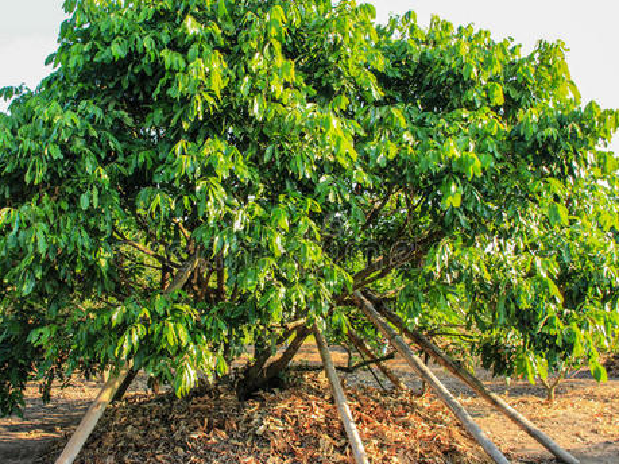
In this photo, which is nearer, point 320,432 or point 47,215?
point 47,215

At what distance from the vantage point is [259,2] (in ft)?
16.8

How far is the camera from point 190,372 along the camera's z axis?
4.24 metres

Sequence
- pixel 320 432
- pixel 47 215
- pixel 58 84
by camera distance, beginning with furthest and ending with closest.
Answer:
pixel 320 432 > pixel 58 84 > pixel 47 215

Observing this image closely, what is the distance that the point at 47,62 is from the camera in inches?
195

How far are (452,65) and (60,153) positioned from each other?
12.9 ft

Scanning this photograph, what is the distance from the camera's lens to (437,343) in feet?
30.1

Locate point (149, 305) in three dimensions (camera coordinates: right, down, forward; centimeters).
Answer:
(-140, 64, 448)

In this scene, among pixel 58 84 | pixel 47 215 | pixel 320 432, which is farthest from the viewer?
pixel 320 432

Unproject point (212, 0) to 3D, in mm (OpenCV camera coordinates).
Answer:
(-897, -2125, 4830)

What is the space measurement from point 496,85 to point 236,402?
4.82m

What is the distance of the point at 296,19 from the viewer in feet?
16.0

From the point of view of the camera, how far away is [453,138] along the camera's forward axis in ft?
15.6

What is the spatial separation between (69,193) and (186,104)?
1.23 meters

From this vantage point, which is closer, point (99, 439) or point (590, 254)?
point (590, 254)

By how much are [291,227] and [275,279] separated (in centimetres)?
50

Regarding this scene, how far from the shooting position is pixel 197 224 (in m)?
5.21

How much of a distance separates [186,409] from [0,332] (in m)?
2.45

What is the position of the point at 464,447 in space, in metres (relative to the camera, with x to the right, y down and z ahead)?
(1.78, 2.49, 6.21)

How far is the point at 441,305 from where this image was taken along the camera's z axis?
485cm

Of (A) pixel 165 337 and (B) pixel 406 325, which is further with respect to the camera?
(B) pixel 406 325

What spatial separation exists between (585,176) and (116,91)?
4.73m

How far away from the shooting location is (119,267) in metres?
5.51
